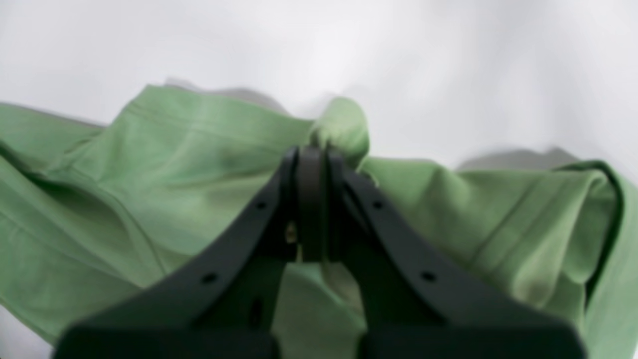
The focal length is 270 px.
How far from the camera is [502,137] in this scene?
0.409 ft

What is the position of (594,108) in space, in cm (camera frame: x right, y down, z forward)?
(11.8, -3.0, 11.5)

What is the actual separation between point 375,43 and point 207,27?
0.329ft

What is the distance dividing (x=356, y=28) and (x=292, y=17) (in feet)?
0.12

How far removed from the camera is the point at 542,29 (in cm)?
11.9

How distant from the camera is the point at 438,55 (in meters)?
0.13

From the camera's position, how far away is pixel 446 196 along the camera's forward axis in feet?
0.39

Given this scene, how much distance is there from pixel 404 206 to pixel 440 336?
0.09m

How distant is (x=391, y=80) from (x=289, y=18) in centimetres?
6.6

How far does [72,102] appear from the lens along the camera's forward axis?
193mm

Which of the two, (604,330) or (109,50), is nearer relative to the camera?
(604,330)

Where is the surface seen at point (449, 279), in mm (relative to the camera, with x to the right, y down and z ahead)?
(28, 21, 58)

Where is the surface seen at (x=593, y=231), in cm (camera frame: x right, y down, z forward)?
(11.1, 2.1, 10.9)

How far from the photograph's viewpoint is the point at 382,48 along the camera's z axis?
137mm

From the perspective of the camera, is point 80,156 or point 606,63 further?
point 80,156

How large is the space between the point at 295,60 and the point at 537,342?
148mm

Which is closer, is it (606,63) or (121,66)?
(606,63)

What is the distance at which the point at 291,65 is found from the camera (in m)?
0.15

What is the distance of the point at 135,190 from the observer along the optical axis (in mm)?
155

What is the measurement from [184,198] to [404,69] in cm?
13.3

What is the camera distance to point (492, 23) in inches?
4.86
